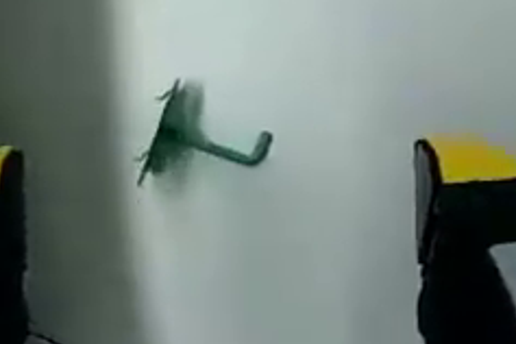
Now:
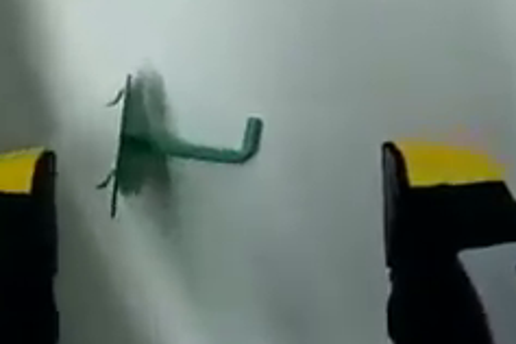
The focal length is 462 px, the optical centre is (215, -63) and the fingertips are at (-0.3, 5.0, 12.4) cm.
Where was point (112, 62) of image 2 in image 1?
[170, 69]
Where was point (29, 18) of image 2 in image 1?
[111, 25]
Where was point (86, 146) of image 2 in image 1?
[133, 129]
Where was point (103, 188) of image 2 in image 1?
[138, 162]
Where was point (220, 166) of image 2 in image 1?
[232, 165]
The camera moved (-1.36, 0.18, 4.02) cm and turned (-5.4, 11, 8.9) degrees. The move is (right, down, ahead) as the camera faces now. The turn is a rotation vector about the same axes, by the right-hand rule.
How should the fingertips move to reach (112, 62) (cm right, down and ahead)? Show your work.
Same point in image 1: (170, 69)
Lens distortion: small
Without the rotation = (170, 69) rotated by (5.4, -11, -8.9) degrees = (98, 39)
Parallax in y = 39 − 62 = -23 px
Pixels from centre = 39 − (-63) = 102 px
Depth = (focal length × move down − pixels from centre × move ahead) ÷ parallax = (462 × 0.18 − 102 × 4.02) ÷ (-23) = (83.16 − 410.04) ÷ (-23) = -326.88 ÷ (-23) = 14.2 cm
Right of the camera ≈ -3.3 cm
Down from the camera ≈ 4.0 cm
From the fingertips = (right, down, depth) − fingertips = (-3.3, 4.0, 14.2) − (-0.3, 5.0, 12.4) = (-3.0, -1.0, 1.8) cm
Between the fingers? no
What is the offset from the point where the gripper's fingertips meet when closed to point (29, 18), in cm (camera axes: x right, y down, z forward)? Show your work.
Same point in image 1: (111, 25)
Lens distortion: too large to triangulate
Depth ≈ 14.8 cm
Right of the camera ≈ -6.4 cm
Down from the camera ≈ 2.8 cm
From the fingertips = (right, down, depth) − fingertips = (-6.4, 2.8, 14.8) − (-0.3, 5.0, 12.4) = (-6.1, -2.2, 2.4) cm
Between the fingers? no
